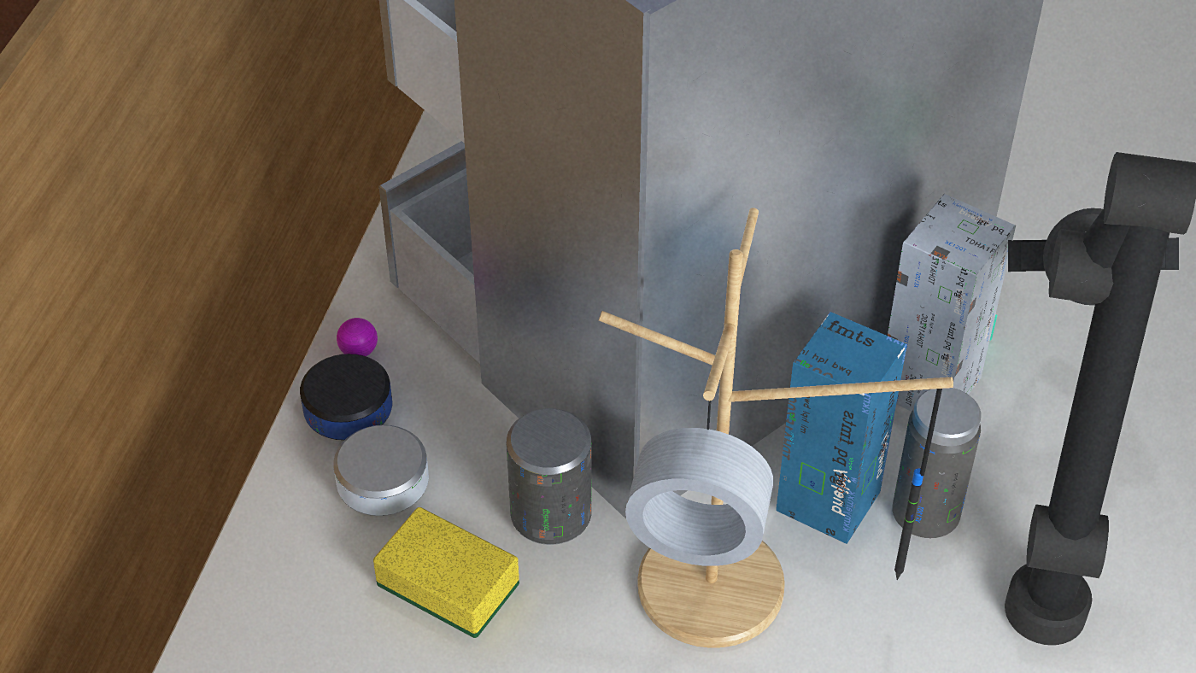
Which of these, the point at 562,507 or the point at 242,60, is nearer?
the point at 562,507

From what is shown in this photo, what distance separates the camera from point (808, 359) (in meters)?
1.559

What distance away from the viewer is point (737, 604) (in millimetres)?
1623

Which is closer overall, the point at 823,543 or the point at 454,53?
the point at 454,53

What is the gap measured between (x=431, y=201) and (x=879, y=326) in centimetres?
45.1

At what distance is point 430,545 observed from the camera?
1635 mm

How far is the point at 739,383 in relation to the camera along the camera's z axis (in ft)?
5.478

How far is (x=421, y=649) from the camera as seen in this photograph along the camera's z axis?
160.9 centimetres

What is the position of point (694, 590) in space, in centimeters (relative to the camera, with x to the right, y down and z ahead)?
(8.4, 22.2, 163.3)

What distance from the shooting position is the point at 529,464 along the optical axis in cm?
160.6

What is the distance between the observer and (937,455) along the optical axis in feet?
5.234

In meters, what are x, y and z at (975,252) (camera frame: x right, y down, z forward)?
(0.330, -0.074, 1.640)

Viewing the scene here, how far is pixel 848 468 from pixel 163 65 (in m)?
0.747

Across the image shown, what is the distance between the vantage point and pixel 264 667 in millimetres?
1597

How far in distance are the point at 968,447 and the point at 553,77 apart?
0.490 meters

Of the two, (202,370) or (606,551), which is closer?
(606,551)

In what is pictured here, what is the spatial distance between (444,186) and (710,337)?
0.377 meters
